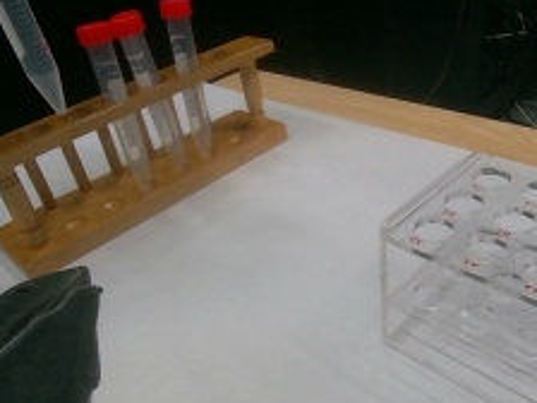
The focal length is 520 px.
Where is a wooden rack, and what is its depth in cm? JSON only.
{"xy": [51, 231], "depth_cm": 36.4}
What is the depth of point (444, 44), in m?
1.45
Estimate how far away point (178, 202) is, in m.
0.40
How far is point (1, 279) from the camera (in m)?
0.35
